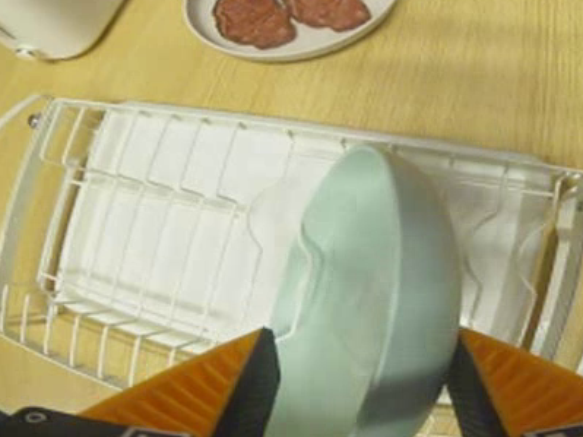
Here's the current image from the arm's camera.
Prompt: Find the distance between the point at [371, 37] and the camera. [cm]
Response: 36.8 cm

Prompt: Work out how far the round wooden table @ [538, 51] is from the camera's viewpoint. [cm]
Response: 32.8 cm

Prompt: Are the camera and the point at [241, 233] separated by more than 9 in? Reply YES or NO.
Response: YES

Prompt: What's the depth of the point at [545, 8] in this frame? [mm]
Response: 331 mm

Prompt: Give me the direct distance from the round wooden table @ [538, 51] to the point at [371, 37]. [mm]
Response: 141 mm

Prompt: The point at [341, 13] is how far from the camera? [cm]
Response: 36.2 cm

